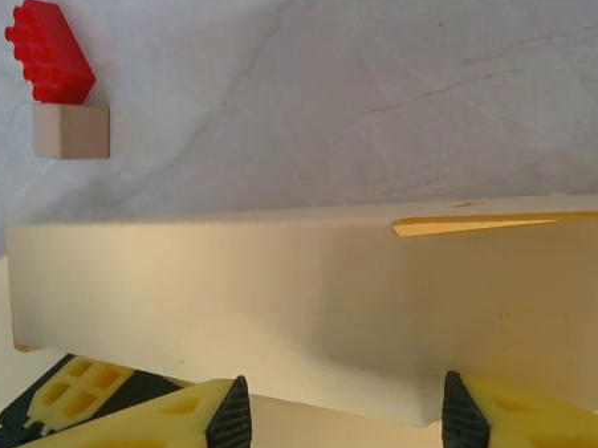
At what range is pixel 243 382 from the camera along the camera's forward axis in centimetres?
9.1

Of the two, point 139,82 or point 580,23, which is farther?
point 139,82

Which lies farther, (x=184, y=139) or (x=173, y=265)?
(x=184, y=139)

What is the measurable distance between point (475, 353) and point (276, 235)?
50mm

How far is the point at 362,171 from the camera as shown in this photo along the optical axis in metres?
0.207

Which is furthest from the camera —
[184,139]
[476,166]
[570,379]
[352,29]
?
[184,139]

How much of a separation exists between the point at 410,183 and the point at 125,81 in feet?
0.609

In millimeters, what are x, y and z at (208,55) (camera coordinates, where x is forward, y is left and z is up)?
(253, 43, 82)

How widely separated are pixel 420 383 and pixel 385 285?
21 millimetres

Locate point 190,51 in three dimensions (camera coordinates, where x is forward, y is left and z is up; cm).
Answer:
(26.2, 5.4, 8.7)

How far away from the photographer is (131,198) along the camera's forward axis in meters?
0.306

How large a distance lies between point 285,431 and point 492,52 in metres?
0.188

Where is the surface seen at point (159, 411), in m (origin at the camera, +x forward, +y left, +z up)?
(0.079, 0.020, -0.028)

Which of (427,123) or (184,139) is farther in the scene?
(184,139)

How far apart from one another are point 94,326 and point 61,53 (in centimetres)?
20.0

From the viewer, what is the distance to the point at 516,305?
98mm

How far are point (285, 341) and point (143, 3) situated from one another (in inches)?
8.99

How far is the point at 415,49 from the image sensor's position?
0.187 metres

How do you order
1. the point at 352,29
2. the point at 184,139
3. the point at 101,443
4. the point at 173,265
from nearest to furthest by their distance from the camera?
the point at 101,443
the point at 173,265
the point at 352,29
the point at 184,139

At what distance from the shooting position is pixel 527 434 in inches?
2.65

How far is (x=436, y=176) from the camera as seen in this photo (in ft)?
0.614

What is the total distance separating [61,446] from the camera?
0.230 ft

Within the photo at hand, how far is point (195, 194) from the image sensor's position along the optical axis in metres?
0.271
